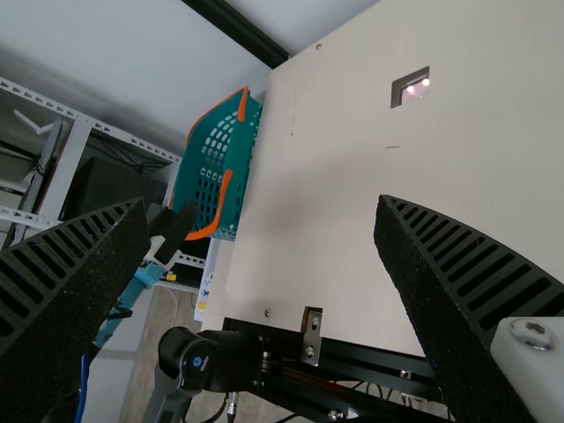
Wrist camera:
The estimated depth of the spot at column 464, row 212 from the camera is 16 in.
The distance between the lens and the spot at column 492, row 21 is 18 in.
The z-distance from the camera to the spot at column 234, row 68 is 39 in.
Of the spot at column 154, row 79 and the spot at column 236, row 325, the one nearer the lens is the spot at column 236, row 325.
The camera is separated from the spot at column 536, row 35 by 16 in.
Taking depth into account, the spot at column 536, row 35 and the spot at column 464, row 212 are 9 in apart.
